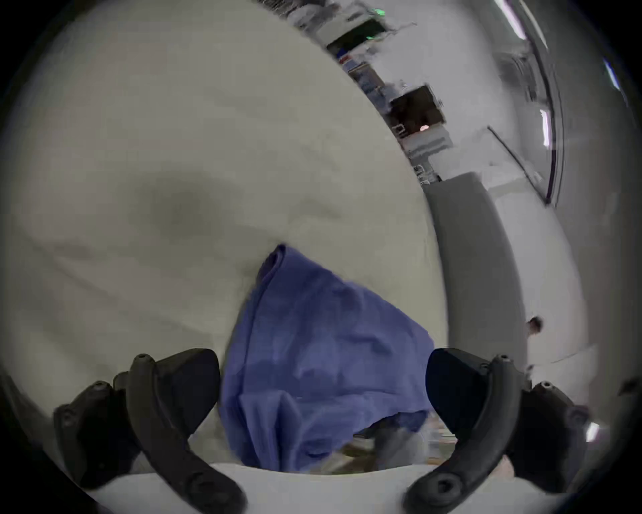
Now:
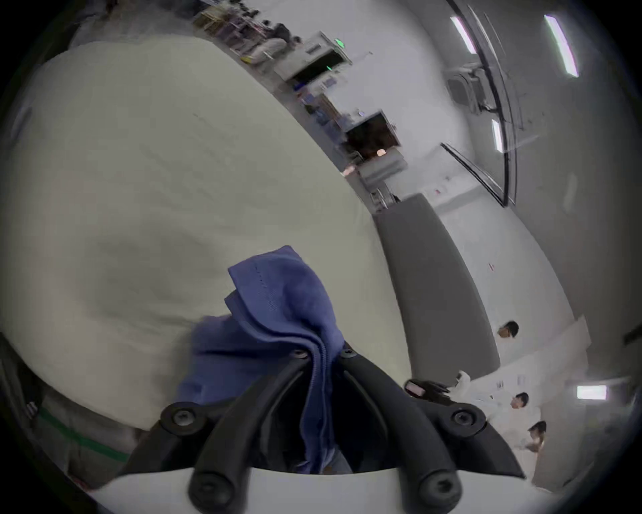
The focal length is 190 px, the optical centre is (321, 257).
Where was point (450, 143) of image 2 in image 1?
[496, 127]
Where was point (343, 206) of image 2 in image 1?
[408, 174]
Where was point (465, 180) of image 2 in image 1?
[510, 170]
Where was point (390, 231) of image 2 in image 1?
[444, 208]
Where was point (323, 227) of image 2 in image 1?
[401, 191]
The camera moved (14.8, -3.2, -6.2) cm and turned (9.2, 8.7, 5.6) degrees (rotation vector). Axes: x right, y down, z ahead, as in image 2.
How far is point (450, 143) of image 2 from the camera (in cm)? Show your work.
Match in image 1: (496, 127)
Lens distortion: too large to triangulate
Depth ≈ 580.7 cm
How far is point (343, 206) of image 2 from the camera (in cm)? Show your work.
Match in image 1: (408, 174)
Lens distortion: too large to triangulate
Depth ≈ 103.6 cm
